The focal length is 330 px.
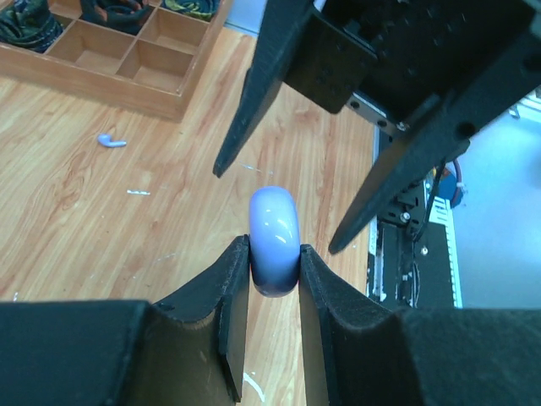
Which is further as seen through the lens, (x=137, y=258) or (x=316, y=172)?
(x=316, y=172)

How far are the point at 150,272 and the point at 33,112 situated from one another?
0.267 meters

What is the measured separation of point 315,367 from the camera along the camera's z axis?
0.250ft

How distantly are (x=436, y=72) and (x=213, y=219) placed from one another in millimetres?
299

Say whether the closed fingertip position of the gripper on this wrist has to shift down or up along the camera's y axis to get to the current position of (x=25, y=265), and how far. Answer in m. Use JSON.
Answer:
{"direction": "down", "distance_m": 0.041}

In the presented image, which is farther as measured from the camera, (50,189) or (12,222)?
(50,189)

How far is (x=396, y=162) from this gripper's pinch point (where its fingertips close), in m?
0.068

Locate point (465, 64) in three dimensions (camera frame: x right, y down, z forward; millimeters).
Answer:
(84, -62, 144)

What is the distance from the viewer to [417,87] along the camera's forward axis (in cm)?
16.5

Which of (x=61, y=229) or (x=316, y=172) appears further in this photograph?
(x=316, y=172)

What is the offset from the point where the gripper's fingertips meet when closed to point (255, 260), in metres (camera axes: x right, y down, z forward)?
(-0.007, 0.003, -0.020)

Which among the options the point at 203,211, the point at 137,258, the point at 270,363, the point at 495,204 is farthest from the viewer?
the point at 495,204

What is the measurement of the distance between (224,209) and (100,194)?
0.474 feet

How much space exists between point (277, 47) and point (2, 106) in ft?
1.448

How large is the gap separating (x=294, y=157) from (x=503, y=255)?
0.335 meters

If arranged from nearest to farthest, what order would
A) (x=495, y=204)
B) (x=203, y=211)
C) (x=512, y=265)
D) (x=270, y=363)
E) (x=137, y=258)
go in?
1. (x=270, y=363)
2. (x=137, y=258)
3. (x=203, y=211)
4. (x=512, y=265)
5. (x=495, y=204)

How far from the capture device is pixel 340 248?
16.6cm

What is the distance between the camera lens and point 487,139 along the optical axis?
0.607 m

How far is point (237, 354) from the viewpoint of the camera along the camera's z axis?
0.100 m

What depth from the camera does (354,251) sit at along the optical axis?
421mm

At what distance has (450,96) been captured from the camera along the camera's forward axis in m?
0.140

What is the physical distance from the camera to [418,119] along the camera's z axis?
0.159 metres

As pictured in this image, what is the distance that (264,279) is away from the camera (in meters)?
0.129

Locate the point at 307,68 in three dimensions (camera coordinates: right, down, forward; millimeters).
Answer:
(18, -77, 183)

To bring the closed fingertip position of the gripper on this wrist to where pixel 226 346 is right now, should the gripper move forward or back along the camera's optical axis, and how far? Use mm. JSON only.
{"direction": "back", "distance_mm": 75}

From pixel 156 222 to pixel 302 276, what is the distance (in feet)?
0.993

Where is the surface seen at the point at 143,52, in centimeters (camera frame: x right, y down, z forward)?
(-19.1, -22.2, 47.2)
